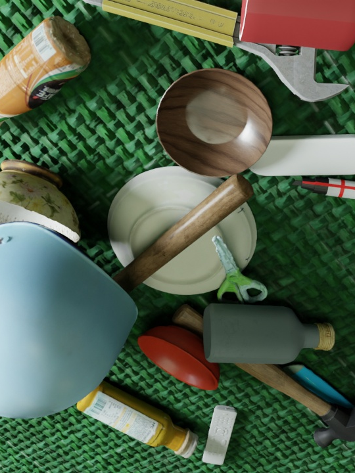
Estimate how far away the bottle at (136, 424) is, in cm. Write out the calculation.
Endpoints: (86, 395), (195, 449)
True size ~ 18.1 cm
Size in the image = sqrt((195 - 86)**2 + (449 - 395)**2) = 122 px
Focal length ~ 600 px
Depth = focal length * true size / size in the image = 600 * 18.1 / 122 = 89.0 cm
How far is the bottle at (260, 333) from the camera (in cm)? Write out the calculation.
Endpoints: (202, 332), (334, 337)
True size ~ 16.5 cm
Size in the image = sqrt((334 - 202)**2 + (337 - 332)**2) = 132 px
Depth = focal length * true size / size in the image = 600 * 16.5 / 132 = 75.0 cm
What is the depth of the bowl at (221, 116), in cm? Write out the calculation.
Endpoints: (155, 122), (272, 122)
True size ~ 12.2 cm
Size in the image = 272 - 155 = 117 px
Depth = focal length * true size / size in the image = 600 * 12.2 / 117 = 62.6 cm
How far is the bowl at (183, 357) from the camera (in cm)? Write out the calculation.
Endpoints: (141, 334), (218, 386)
True size ~ 12.2 cm
Size in the image = sqrt((218 - 141)**2 + (386 - 334)**2) = 93 px
Depth = focal length * true size / size in the image = 600 * 12.2 / 93 = 78.7 cm
